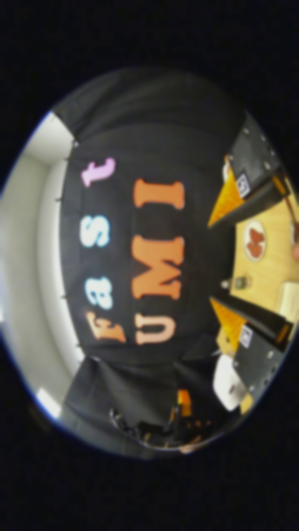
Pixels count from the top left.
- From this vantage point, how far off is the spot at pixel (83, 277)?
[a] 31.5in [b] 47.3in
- a
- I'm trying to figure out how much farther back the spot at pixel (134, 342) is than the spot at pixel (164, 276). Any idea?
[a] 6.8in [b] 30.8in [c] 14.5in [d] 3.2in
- a
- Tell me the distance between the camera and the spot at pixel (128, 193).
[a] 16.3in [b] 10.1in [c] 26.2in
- c
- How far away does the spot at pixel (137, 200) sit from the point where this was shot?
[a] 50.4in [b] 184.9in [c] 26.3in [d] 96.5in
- c
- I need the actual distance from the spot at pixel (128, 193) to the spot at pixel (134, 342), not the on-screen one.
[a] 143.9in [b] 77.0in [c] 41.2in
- c
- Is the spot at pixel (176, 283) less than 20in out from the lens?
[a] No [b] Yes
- a
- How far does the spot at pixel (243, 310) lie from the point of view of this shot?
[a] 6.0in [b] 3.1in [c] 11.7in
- b
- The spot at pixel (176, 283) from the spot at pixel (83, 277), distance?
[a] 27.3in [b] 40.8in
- a
